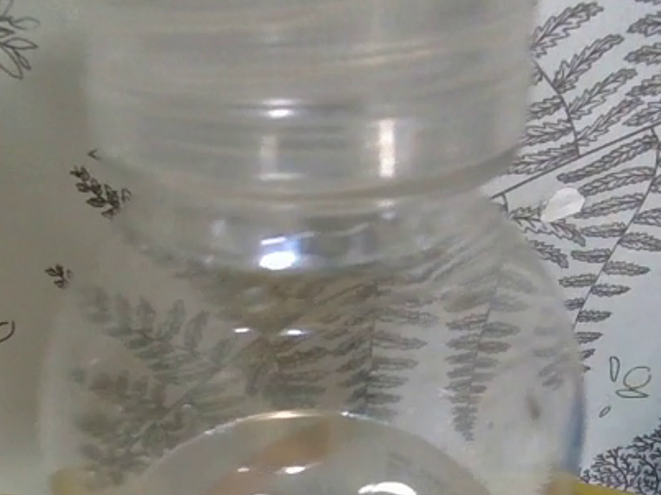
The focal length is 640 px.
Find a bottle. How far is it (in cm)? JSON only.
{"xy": [313, 397], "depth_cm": 12.5}
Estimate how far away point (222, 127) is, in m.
0.095
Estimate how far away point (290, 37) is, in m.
0.089
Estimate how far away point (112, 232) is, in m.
0.103
